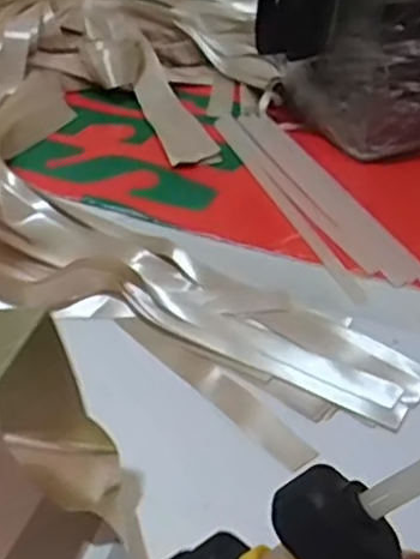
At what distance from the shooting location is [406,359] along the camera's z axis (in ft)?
1.789

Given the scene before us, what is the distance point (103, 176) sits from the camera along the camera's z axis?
2.416 feet

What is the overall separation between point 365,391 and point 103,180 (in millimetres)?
333

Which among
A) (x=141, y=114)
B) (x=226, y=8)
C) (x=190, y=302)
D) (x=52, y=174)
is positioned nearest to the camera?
(x=190, y=302)

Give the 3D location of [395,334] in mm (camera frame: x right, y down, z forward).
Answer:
(139, 41, 566)

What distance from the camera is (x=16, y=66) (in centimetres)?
83.0

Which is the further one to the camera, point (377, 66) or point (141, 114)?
point (141, 114)

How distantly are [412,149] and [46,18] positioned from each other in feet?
1.321

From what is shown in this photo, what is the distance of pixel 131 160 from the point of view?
0.750 meters

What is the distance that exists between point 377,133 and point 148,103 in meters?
0.238

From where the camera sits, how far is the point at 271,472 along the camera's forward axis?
0.462m

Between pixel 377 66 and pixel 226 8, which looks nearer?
pixel 377 66

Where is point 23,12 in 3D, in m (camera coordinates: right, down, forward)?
(-0.188, -0.269, 0.846)

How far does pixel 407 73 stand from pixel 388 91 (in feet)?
0.076

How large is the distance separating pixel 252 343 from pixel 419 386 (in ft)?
0.399

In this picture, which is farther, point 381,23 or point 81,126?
point 81,126

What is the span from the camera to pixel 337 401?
50.3 cm

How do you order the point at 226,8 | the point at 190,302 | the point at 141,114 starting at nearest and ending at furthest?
the point at 190,302 < the point at 141,114 < the point at 226,8

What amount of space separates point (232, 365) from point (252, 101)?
1.294ft

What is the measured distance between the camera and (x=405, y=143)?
0.761 metres

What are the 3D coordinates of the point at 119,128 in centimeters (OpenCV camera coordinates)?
(-8.7, -14.6, 79.2)

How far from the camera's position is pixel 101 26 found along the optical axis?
912 millimetres

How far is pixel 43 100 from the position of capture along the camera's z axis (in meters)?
0.803
